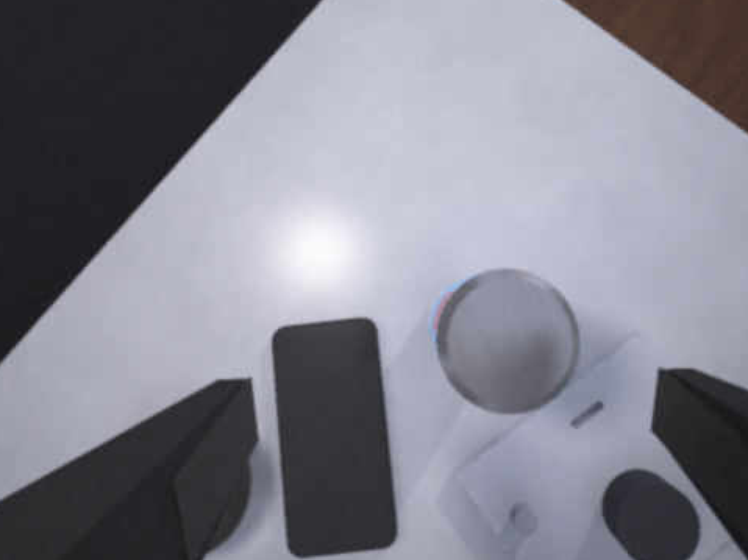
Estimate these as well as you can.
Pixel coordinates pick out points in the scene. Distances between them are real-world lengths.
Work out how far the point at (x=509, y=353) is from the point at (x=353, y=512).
Around 18.6 cm.
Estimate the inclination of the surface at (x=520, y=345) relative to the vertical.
Around 90°.
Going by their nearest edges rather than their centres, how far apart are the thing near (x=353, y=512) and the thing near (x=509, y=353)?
Around 3.5 cm.
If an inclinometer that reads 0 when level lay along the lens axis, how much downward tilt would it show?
Around 83°.
